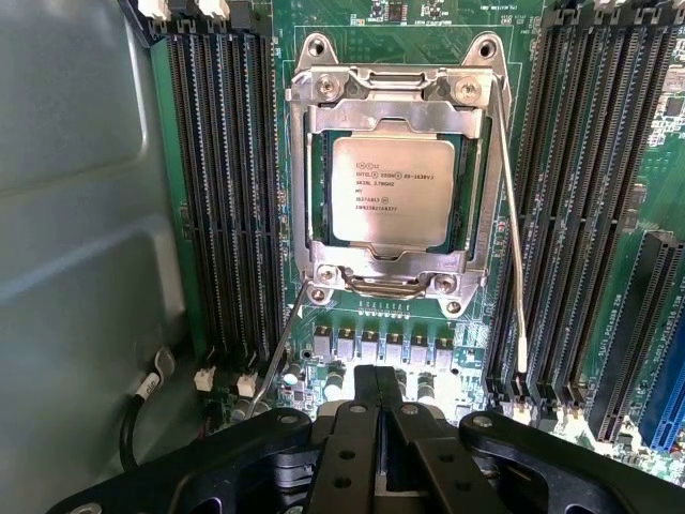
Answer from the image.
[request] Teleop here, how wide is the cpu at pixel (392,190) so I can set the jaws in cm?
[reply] 4.3
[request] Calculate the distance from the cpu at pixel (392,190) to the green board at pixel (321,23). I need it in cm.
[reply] 6.2
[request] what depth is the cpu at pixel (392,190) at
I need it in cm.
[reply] 15.2
